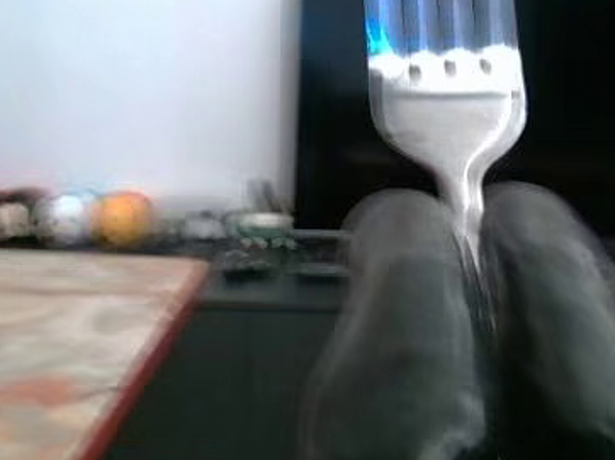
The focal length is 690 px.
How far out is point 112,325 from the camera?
63.7cm

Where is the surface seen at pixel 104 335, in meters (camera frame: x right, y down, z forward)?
(-0.174, 0.092, 0.608)

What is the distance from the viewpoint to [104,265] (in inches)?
33.31

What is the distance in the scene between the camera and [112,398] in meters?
0.497

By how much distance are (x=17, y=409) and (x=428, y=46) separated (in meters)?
0.453

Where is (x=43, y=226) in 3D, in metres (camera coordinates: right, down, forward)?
(-0.528, -0.006, 1.434)

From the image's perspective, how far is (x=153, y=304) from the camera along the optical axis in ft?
2.311

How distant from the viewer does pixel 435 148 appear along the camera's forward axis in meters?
0.110

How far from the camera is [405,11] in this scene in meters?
0.119

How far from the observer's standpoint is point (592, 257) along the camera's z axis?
0.250 ft

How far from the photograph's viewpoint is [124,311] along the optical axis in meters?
0.677

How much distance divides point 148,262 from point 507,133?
0.787 m

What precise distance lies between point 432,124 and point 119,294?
2.189ft

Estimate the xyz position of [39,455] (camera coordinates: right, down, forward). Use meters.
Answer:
(-0.161, 0.137, 0.427)

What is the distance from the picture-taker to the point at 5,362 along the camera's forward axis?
55.4 cm

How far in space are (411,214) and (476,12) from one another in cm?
4.7

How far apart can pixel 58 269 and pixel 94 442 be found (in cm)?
42.5

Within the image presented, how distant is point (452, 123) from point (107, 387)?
0.457 m
